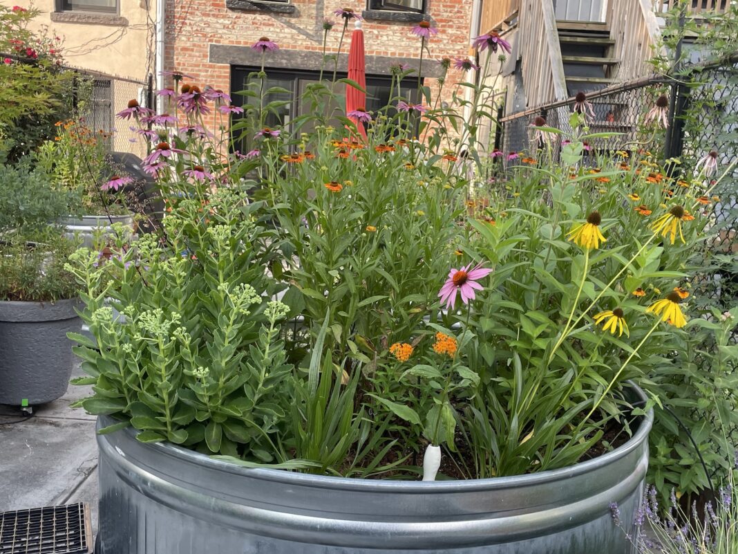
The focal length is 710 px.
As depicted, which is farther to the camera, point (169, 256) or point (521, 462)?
point (169, 256)

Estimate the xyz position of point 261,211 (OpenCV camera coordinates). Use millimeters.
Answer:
(-314, -190, 2064)

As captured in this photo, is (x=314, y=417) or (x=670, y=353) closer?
(x=314, y=417)

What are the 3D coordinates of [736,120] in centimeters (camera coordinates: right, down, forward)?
(133, -57, 256)

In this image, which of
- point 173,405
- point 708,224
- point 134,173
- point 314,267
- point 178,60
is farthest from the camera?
point 178,60

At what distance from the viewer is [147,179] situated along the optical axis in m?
6.52

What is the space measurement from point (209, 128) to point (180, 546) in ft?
32.4

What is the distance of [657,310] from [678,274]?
8 cm

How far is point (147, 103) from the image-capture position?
10391 mm

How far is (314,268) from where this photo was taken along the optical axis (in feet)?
5.48

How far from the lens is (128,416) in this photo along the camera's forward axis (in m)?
1.33

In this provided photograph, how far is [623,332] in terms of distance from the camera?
1.51 m

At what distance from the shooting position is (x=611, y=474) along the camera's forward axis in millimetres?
1242

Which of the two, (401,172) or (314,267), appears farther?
(401,172)

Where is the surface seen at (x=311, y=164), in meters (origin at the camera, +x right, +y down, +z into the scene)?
(-0.17, -0.33, 2.07)

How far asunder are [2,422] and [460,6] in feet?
30.8

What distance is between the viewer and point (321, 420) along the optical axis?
131cm

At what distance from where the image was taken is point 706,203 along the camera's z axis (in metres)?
2.03

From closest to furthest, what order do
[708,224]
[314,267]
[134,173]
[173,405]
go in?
[173,405] < [314,267] < [708,224] < [134,173]

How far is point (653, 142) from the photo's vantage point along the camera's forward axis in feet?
10.9

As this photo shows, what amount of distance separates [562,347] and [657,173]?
0.98 m

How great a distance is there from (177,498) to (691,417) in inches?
65.2

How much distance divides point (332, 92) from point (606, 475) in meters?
1.46
